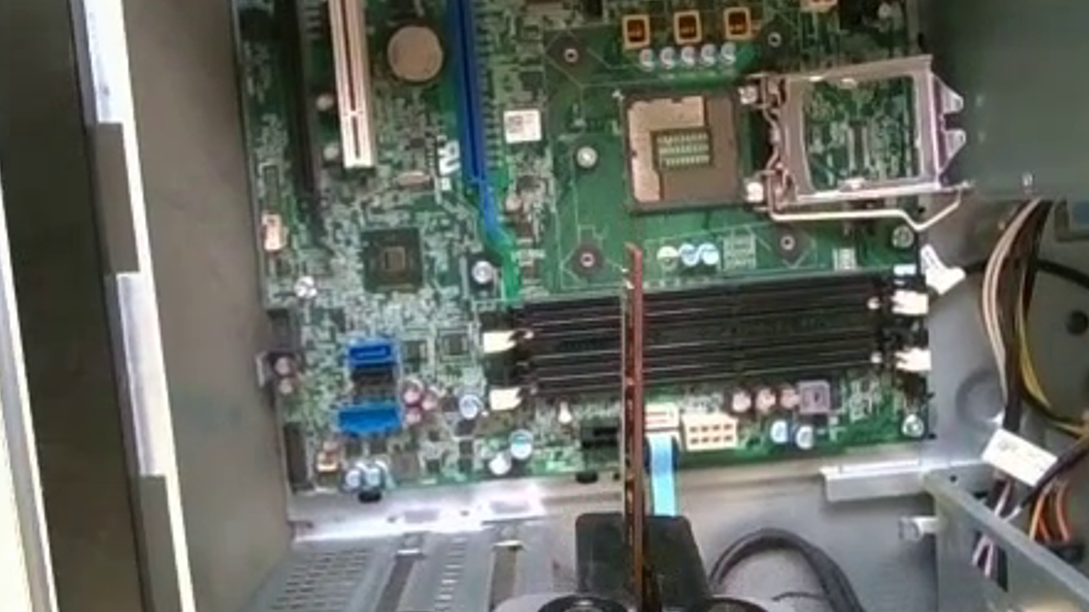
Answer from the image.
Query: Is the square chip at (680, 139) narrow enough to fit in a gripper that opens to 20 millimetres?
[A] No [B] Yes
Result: A
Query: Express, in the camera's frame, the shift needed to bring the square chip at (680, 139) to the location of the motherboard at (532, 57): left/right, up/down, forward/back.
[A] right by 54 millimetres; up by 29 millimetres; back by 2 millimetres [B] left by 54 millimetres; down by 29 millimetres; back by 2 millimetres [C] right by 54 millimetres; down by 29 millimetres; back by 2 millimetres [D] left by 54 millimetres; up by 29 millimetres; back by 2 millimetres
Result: D
